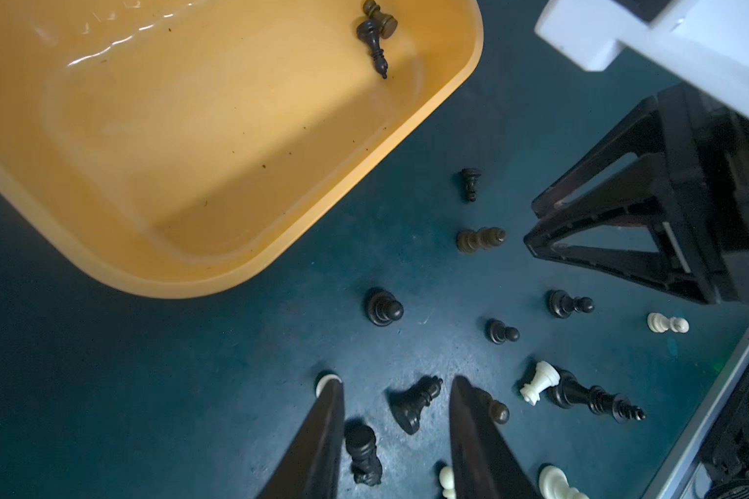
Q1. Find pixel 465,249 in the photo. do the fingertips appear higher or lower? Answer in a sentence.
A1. In the photo, the fingertips appear lower than pixel 465,249.

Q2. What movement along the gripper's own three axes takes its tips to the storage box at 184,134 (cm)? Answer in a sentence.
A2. To land the fingertips on the storage box at 184,134, translate the gripper 12.2cm left, 4.3cm up and 12.8cm forward.

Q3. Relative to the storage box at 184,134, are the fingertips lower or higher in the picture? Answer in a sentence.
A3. The fingertips are lower in the picture.

